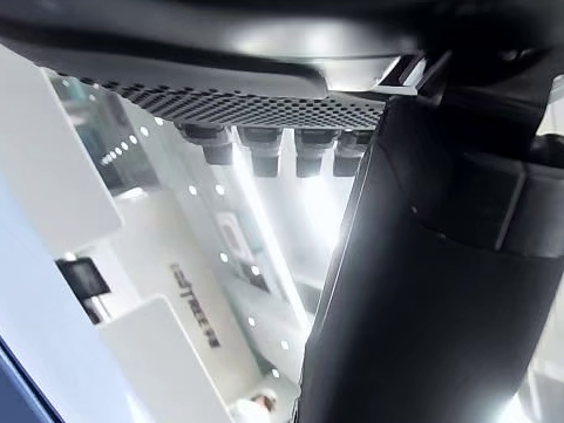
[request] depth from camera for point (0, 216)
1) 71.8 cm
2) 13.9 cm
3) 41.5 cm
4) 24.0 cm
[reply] 4
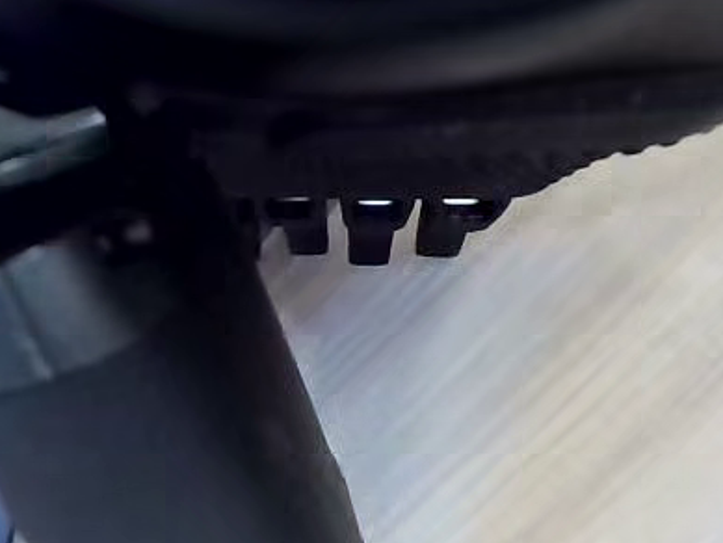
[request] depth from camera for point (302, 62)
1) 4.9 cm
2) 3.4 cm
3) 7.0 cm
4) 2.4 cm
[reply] 1
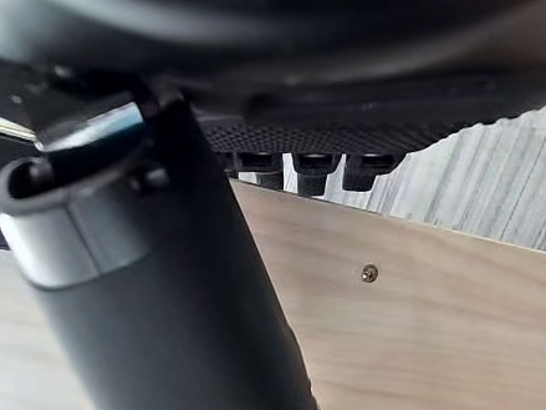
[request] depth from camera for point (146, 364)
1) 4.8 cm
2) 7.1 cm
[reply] 1
